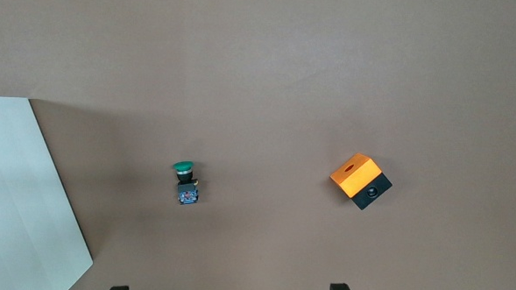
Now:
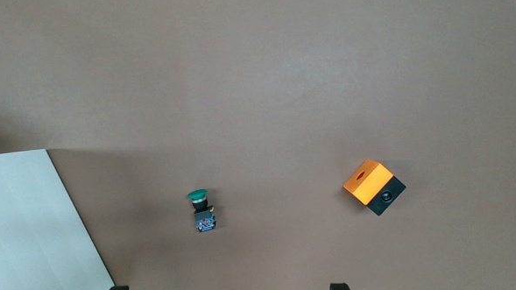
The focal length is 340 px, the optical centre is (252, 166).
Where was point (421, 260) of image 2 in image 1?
[394, 258]
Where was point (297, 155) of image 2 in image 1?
[289, 139]
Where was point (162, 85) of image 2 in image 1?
[160, 48]
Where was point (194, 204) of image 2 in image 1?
[179, 175]
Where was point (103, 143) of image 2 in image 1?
[91, 100]
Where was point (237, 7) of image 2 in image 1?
out of view
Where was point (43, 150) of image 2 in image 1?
[25, 99]
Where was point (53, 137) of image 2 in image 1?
[37, 86]
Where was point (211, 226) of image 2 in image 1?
[193, 199]
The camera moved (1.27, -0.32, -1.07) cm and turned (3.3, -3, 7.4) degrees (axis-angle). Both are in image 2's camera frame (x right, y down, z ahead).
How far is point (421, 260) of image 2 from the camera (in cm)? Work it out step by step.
Same point in image 1: (394, 258)
Lens distortion: small
With the camera's turn undone = (394, 258) rotated by (-3.3, 3, -7.4) degrees = (430, 261)
Disparity in x = 430 − 421 = 9 px, too small to triangulate
Depth by eye ≈ 67.7 cm
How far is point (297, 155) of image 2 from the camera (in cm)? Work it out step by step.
Same point in image 1: (289, 139)
Lens distortion: small
With the camera's turn undone = (289, 139) rotated by (-3.3, 3, -7.4) degrees = (304, 153)
Disparity in x = 304 − 297 = 7 px, too small to triangulate
Depth by eye ≈ 65.8 cm
